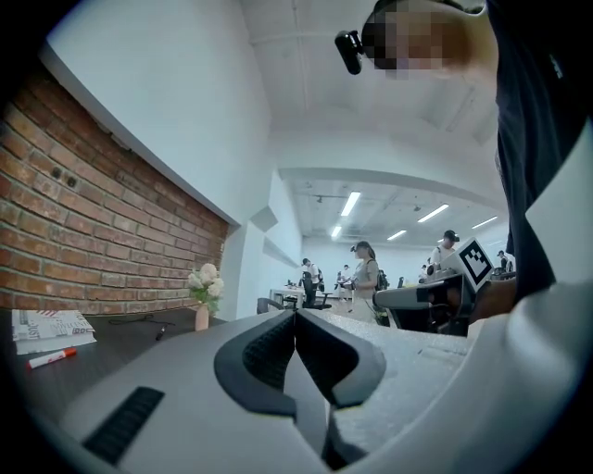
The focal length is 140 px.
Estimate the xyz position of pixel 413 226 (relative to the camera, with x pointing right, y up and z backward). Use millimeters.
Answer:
(3756, 389, -3696)

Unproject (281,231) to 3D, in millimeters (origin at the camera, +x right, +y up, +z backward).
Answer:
(-253, 114, -2412)

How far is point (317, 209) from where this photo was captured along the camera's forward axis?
3850mm

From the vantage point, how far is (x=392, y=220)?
3812mm

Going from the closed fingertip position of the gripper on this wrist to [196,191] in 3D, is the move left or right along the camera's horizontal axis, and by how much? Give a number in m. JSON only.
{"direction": "left", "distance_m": 0.543}

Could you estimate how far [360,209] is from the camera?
3.605m

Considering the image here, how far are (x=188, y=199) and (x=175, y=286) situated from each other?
1.720ft

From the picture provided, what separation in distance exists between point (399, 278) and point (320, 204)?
3.669m

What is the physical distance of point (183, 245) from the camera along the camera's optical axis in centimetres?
71.2

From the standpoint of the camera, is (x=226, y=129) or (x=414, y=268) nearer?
(x=226, y=129)

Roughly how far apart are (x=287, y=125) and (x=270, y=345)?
7.050ft

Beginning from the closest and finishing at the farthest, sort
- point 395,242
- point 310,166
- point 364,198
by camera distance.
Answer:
1. point 310,166
2. point 364,198
3. point 395,242

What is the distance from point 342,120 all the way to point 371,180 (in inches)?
36.29

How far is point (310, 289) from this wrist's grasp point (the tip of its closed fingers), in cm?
302.0

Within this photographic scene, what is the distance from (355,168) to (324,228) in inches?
135.06

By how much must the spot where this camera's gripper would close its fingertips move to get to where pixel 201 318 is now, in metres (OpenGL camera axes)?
(-0.407, -0.284, -0.372)

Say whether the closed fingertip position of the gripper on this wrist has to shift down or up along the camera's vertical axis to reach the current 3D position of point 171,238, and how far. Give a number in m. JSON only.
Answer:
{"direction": "up", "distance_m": 0.054}

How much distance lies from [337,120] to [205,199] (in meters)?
1.861

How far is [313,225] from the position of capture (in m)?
4.719

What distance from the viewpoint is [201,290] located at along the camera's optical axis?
443 millimetres

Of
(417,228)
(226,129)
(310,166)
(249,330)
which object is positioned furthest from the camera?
(417,228)

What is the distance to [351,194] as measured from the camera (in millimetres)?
2784

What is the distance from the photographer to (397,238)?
431.6 centimetres

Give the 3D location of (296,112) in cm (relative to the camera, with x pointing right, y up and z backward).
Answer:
(0.3, 171.3, -152.3)

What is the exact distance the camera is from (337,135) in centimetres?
142.1

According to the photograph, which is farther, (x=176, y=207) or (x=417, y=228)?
(x=417, y=228)

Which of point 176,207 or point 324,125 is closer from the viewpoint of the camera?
point 176,207
